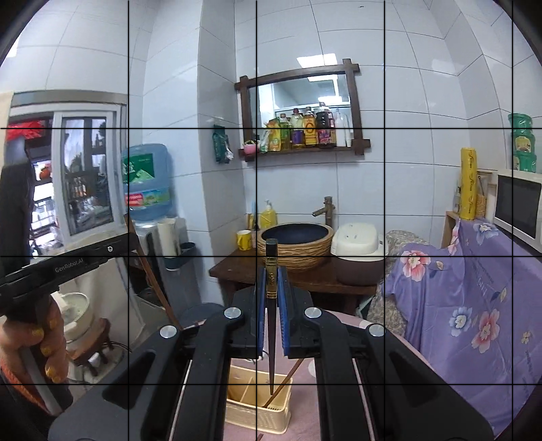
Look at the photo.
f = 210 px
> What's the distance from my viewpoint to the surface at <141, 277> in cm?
96.8 cm.
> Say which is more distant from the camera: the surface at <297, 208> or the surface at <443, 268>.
The surface at <297, 208>.
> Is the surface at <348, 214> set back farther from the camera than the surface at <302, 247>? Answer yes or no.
Yes.
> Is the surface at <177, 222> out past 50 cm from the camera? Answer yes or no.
Yes.
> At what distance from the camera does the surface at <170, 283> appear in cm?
95.4 cm.
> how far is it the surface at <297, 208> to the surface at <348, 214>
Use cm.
31.1 cm.
